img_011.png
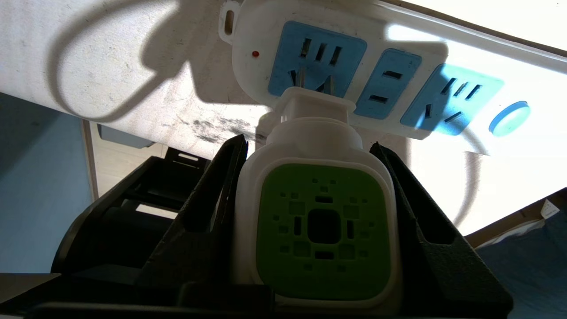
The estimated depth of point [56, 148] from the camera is 1.028 metres.
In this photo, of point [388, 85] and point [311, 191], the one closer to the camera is point [311, 191].
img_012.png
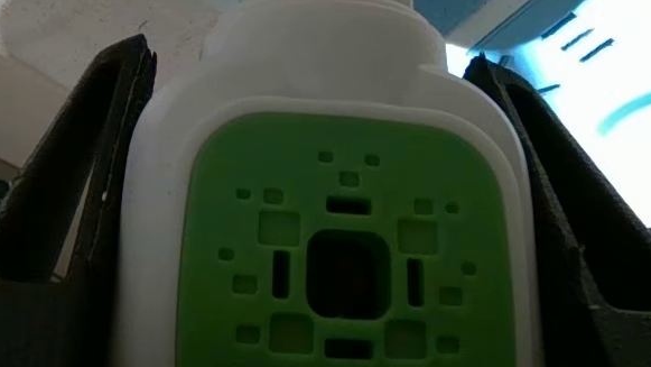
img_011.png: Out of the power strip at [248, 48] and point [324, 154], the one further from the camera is the power strip at [248, 48].
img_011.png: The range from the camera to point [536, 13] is 0.130 metres.
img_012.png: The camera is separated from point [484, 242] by 0.081 metres.
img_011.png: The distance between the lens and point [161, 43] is 0.145 metres.
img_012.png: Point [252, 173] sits 0.077 metres from the camera.
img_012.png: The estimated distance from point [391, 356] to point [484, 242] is 0.016 metres.
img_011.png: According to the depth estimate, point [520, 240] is 1.022 metres from the camera.
